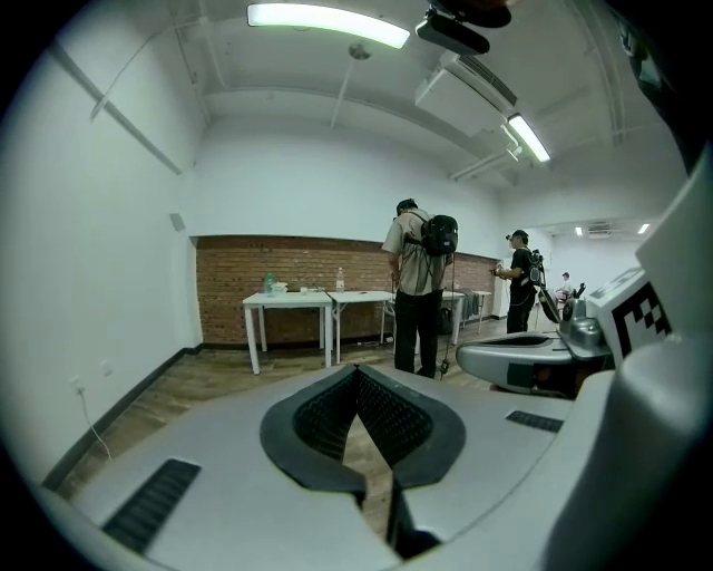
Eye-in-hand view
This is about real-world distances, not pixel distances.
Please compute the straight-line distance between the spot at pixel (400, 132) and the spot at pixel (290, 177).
It comes to 1.77 meters.
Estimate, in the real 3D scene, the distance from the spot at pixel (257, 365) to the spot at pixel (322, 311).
roughly 0.97 meters
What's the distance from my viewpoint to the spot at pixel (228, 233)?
1.57 meters or so.
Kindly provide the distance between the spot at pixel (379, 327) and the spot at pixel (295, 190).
That's roughly 2.13 meters.
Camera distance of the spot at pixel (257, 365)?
Approximately 1.42 meters.
